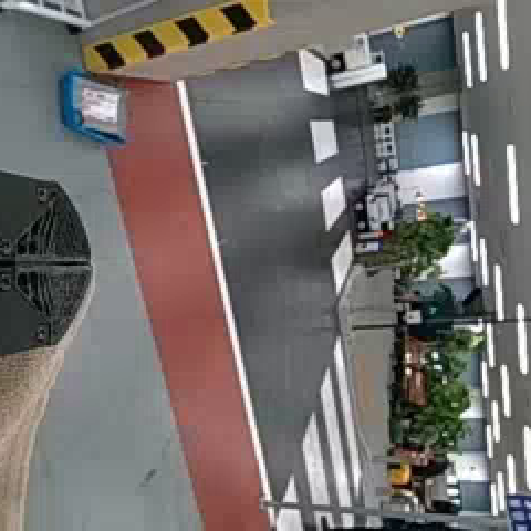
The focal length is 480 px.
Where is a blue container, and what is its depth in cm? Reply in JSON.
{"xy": [74, 107], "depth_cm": 179.9}
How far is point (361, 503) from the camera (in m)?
6.680
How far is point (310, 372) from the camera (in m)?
4.900
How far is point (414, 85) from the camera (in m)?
12.591
